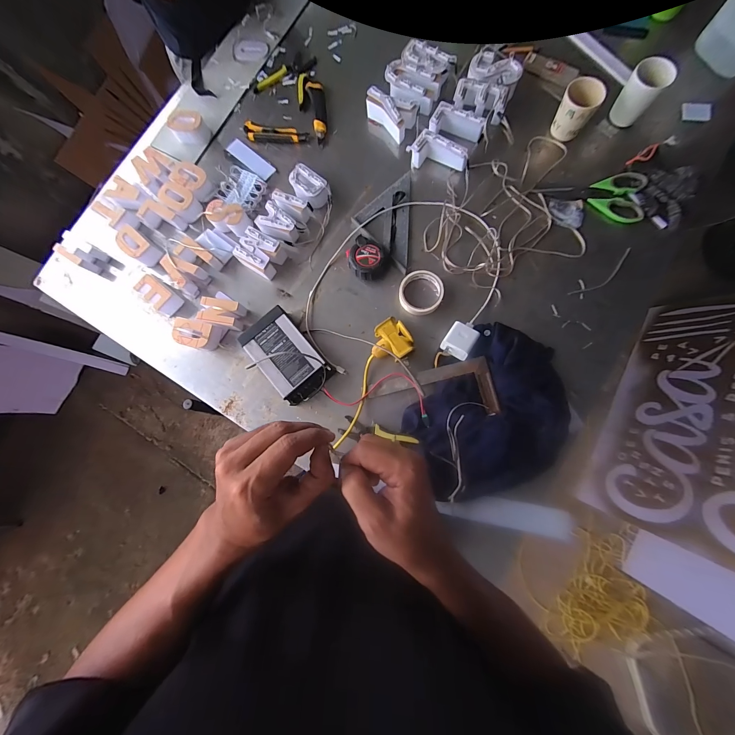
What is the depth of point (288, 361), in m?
0.611
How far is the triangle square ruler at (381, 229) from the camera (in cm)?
69.0
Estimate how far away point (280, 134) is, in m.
0.745
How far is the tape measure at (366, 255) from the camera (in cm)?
66.2
